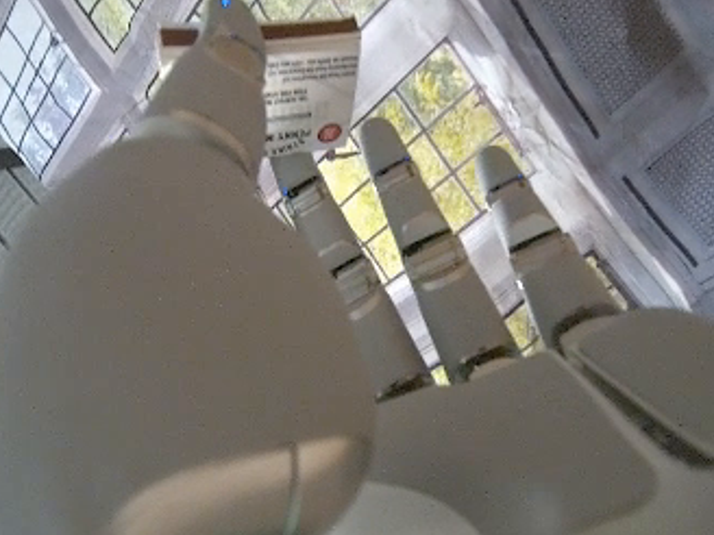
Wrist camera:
Question: What depth would a depth sensor at the camera report for pixel (499, 31)? Tell me briefly.
Answer: 19.7 inches from the camera.

Question: What is the distance between the camera and pixel (88, 59)? Tell me briefly.
Answer: 26.2 inches, roughly.

Question: How far off is pixel (675, 38) from whoever took this picture? Tell me briefly.
Answer: About 20.3 inches from the camera.

Question: Between pixel (499, 31) and pixel (612, 51), what's the distance? Tell me briefly.
Answer: roughly 4.7 inches

Question: Estimate the distance between the camera and pixel (577, 142). Tell me briefly.
Answer: I'd say 20.9 inches.

